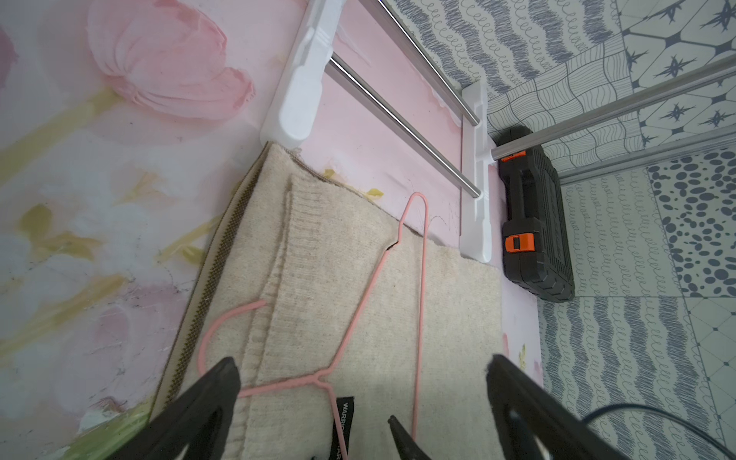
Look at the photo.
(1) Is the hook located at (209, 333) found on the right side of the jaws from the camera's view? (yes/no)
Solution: No
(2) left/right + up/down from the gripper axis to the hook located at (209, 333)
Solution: 4.2 inches to the left, 2.2 inches down
